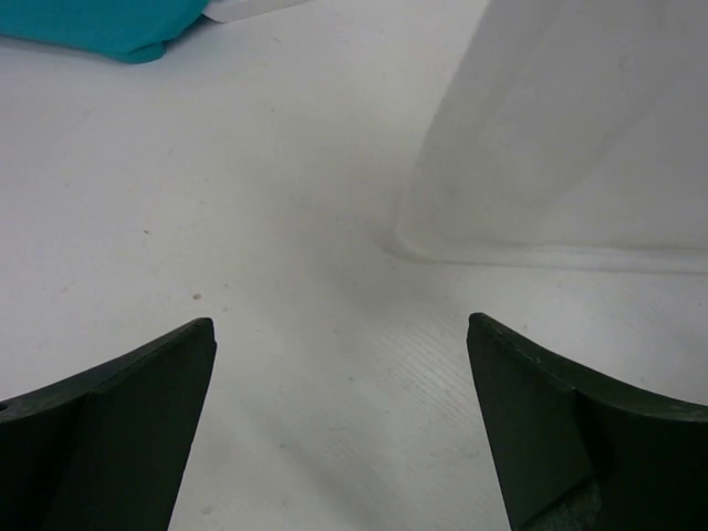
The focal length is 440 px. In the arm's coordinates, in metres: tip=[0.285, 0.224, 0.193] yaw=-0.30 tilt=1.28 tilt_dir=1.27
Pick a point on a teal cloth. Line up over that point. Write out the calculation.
Teal cloth: at (126, 30)
Where the gripper would land: (349, 391)
Error right in the image ≈ -0.195 m
Error up in the image ≈ 0.301 m
Image right, in the arm's axes = (cos(yaw), sin(yaw)) = (cos(-0.30), sin(-0.30)) = (0.955, -0.296)
Image up, in the arm's axes = (-sin(yaw), cos(yaw)) = (0.296, 0.955)
Move = error right · image right + error up · image up = -0.195 · (0.955, -0.296) + 0.301 · (0.296, 0.955) = (-0.097, 0.345) m
Goal = tip + move = (0.285, 0.224) + (-0.097, 0.345) = (0.188, 0.569) m
Length of the move = √((-0.097)² + 0.345²) = 0.358 m
Lined up to begin with (within 0.02 m)? 0.358 ≥ 0.02, so no
